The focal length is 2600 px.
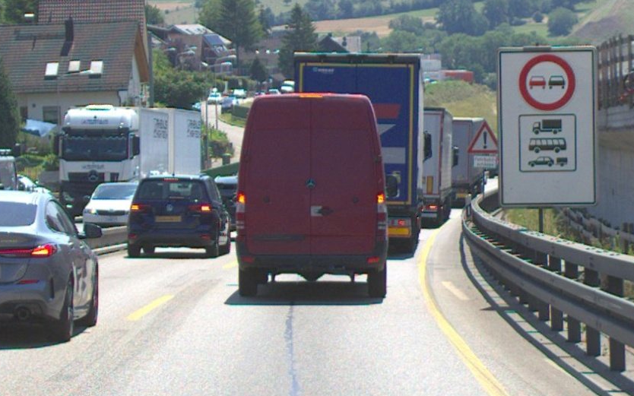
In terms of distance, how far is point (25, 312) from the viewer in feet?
77.7

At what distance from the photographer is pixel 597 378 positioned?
2031 cm

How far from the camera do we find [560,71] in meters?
32.8

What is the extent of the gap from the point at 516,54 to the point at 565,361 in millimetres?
10802

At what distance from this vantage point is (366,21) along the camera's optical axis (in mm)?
52499

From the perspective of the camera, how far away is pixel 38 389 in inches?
741

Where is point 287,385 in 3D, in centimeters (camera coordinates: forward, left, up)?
(1917, 21, -137)

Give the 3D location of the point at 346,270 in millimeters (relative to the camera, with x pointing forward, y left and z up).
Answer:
(32771, -372, -900)

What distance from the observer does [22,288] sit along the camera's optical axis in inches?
919

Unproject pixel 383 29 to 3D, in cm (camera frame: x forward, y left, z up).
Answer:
(5258, -134, 338)

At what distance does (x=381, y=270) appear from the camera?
34.0 metres

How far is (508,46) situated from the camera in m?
32.9

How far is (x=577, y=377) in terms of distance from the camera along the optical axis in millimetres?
20170
